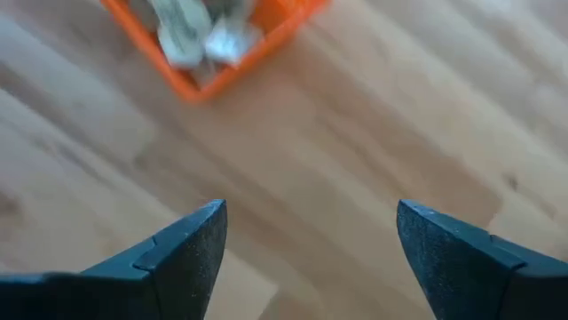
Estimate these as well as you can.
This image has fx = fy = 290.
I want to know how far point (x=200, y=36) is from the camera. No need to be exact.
19 cm
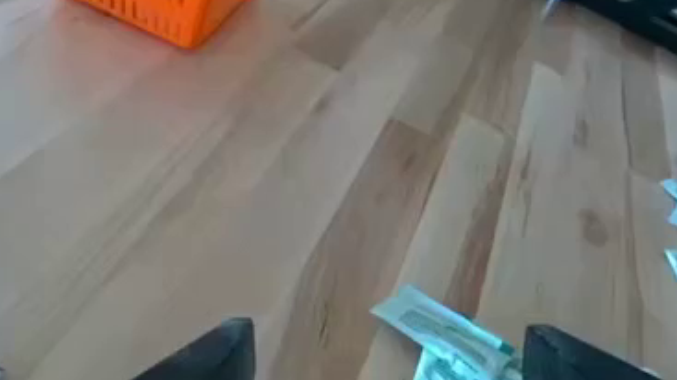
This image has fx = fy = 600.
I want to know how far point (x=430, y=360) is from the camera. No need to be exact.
26 cm
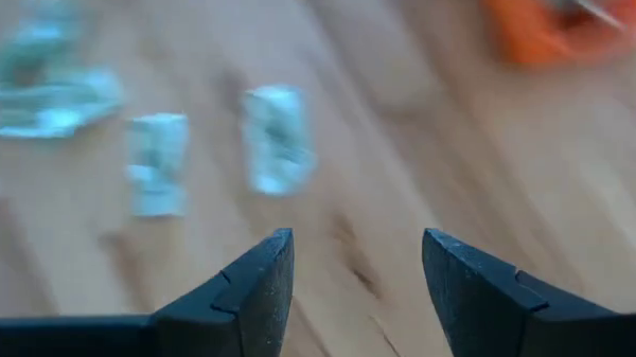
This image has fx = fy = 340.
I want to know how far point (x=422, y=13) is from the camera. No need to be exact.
21 cm
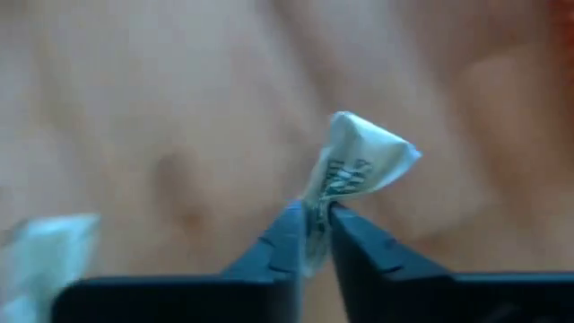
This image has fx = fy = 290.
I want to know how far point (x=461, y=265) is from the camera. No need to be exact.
11 cm
